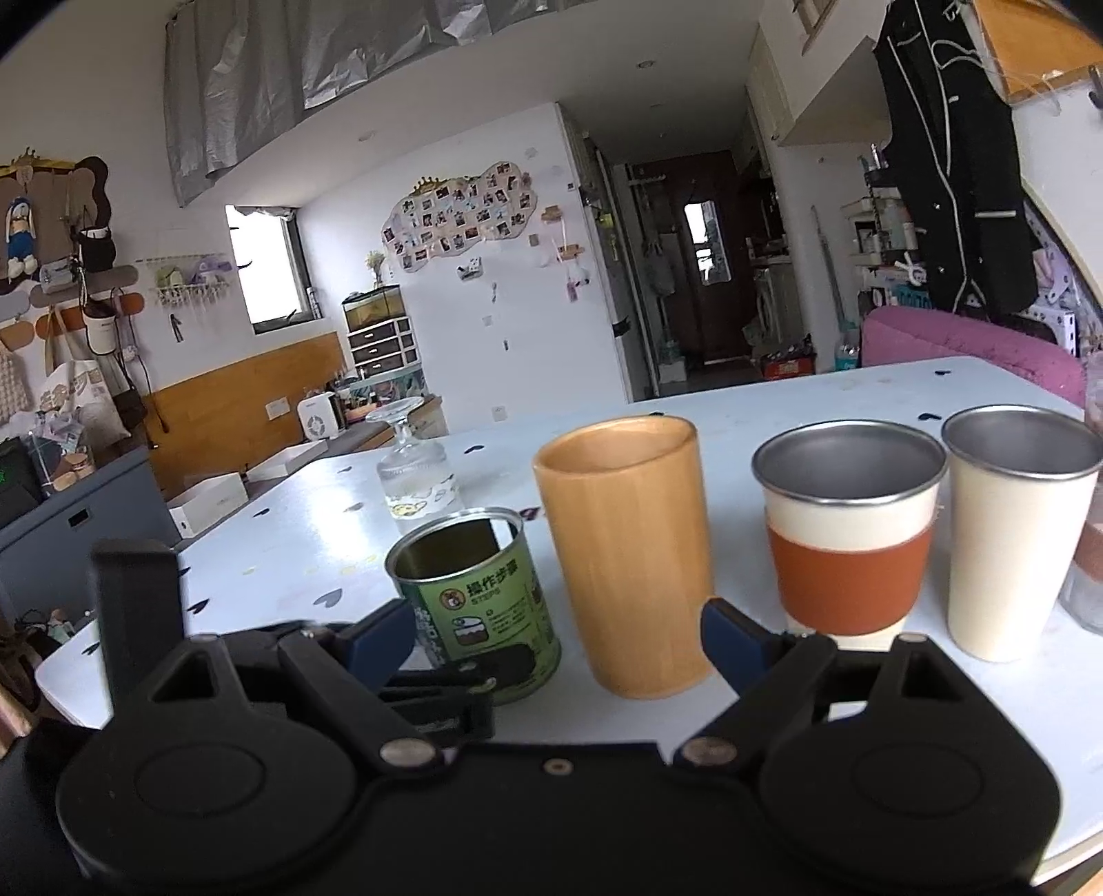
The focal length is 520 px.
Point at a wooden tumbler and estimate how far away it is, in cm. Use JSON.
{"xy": [622, 486], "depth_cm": 18.0}
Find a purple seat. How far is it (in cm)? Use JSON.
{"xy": [897, 334], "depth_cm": 87.0}
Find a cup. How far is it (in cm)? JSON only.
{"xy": [863, 474], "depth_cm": 18.7}
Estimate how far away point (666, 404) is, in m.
0.679
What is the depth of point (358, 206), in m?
2.486
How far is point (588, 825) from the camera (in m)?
0.046
